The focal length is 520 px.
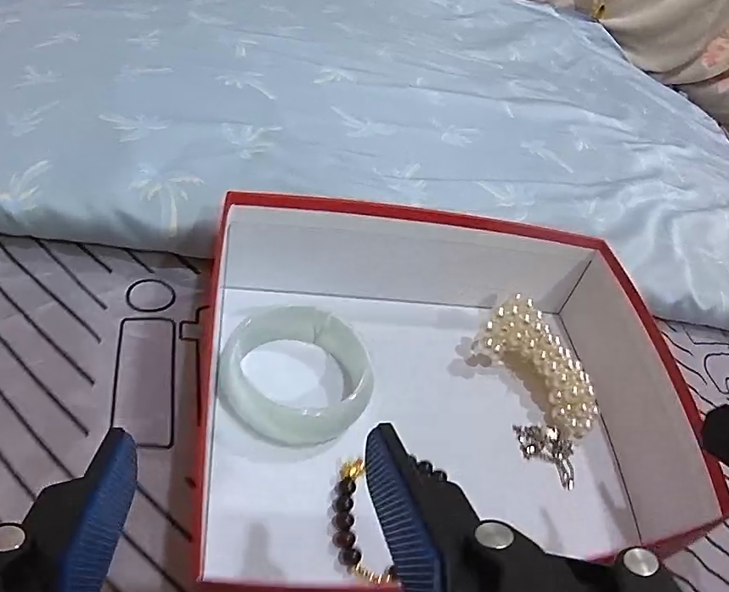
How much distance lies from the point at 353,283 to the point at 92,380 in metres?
0.15

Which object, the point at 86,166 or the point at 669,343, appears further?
the point at 669,343

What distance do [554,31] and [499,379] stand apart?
2.717 feet

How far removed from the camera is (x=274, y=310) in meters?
0.25

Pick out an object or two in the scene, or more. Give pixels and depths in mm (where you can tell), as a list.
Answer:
- pale jade bangle (299,376)
- pearl bracelet (545,368)
- silver chain (545,453)
- light blue quilt (333,104): 397 mm
- dark bead bracelet (346,512)

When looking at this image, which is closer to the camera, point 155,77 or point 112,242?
point 112,242

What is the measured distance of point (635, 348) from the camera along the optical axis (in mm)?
265

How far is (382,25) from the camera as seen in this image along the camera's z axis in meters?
0.61

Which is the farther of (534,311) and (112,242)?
(534,311)

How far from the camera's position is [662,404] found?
23.9cm

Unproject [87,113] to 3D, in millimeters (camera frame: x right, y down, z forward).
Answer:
(-186, -129, 309)

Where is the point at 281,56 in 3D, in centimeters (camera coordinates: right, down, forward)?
(-6.9, -22.3, 44.6)

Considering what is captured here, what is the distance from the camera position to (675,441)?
224 mm

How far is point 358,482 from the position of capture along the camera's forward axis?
0.22m

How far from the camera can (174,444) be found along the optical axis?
0.685 ft

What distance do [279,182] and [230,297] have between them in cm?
7.9

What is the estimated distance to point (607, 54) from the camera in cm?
89.9

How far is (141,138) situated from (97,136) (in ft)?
0.10
